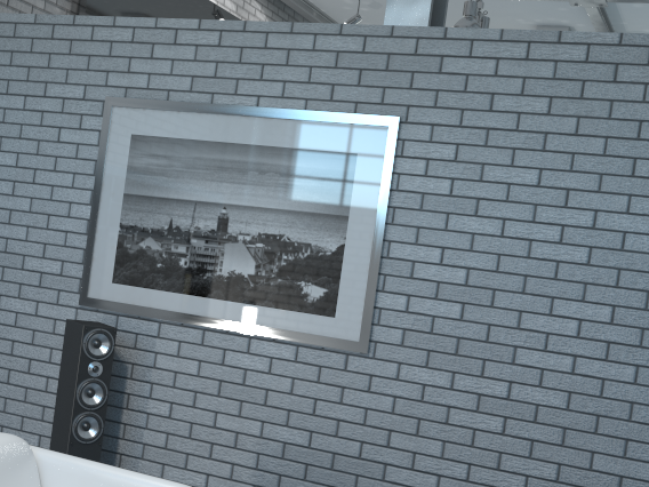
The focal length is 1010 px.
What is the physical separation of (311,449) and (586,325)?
129 centimetres

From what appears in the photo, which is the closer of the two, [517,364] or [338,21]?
[517,364]

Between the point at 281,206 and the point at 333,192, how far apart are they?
0.25 metres

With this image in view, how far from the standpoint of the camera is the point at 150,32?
483cm

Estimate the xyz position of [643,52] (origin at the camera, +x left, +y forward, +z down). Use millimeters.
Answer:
(-1232, 3979, -736)

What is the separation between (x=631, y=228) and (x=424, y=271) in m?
0.84

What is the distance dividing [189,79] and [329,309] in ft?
4.21

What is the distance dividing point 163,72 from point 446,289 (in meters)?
1.71

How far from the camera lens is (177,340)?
4657mm

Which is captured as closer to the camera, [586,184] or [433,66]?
[586,184]

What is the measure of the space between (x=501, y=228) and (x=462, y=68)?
2.26 ft

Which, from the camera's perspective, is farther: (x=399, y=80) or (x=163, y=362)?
(x=163, y=362)

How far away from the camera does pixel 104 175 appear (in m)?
4.85

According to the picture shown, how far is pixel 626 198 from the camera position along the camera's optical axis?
3960mm

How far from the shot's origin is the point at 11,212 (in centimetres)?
506

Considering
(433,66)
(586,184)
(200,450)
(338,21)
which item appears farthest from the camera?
(338,21)

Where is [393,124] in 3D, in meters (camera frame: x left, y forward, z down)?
(-0.29, 4.32, -0.50)

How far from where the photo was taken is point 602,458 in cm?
391

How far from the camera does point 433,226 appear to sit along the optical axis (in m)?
4.24

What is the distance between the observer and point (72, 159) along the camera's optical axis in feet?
16.2

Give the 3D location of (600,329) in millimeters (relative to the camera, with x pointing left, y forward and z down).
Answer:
(-1074, 3956, 337)

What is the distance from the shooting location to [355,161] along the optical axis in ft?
14.4

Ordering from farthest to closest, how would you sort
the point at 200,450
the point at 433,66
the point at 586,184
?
1. the point at 200,450
2. the point at 433,66
3. the point at 586,184
